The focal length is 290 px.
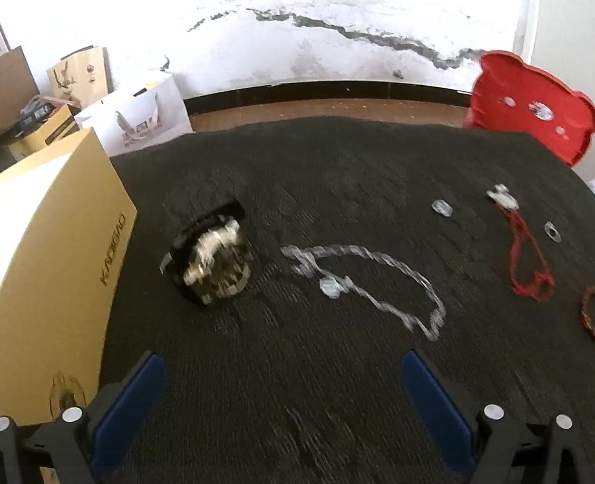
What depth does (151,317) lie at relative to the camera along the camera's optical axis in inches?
7.73

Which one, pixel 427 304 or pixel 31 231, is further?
pixel 427 304

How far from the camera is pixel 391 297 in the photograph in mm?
200

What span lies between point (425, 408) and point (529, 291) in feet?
0.630

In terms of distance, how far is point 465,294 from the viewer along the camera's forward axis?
0.198m

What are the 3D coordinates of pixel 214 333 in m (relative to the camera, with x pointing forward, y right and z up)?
(0.188, -0.057, -0.062)

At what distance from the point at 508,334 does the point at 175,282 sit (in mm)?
250

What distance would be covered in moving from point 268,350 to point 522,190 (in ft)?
1.122

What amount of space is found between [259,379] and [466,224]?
223 millimetres

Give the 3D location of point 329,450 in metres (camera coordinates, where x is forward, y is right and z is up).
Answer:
(0.137, 0.021, -0.119)

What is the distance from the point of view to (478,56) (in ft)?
3.853

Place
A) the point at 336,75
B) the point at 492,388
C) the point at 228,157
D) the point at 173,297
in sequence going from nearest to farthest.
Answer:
1. the point at 492,388
2. the point at 173,297
3. the point at 228,157
4. the point at 336,75

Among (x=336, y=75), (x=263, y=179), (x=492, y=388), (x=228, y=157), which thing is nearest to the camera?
(x=492, y=388)

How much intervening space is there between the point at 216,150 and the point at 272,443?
12.24 inches

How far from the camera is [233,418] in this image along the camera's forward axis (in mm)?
151

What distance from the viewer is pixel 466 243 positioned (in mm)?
229

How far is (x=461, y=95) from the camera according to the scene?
138.1 centimetres

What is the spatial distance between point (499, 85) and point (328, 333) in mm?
681

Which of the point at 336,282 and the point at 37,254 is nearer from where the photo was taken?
the point at 37,254

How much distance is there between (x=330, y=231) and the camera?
0.790ft

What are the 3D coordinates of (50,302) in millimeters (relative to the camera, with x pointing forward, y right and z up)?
(128, -150, -33)

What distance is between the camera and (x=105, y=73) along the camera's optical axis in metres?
1.054

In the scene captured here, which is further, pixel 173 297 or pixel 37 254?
pixel 173 297
